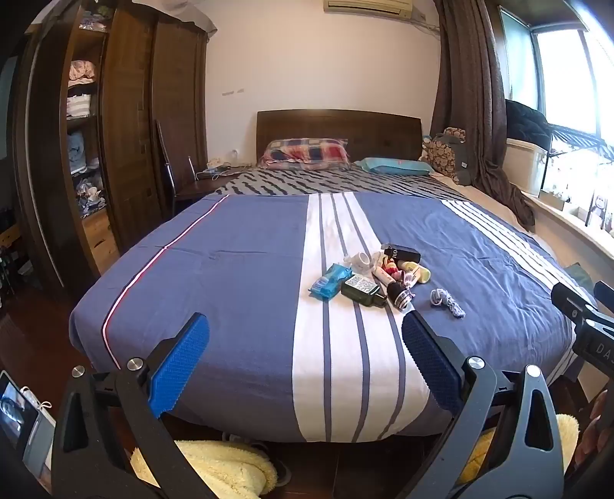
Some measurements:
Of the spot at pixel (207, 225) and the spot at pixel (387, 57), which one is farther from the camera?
spot at pixel (387, 57)
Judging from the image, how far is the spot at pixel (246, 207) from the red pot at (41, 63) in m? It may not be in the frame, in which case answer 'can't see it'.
can't see it
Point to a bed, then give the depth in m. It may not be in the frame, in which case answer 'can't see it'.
(238, 269), 0.506 m
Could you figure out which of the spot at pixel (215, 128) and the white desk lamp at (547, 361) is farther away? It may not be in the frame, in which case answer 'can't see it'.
can't see it
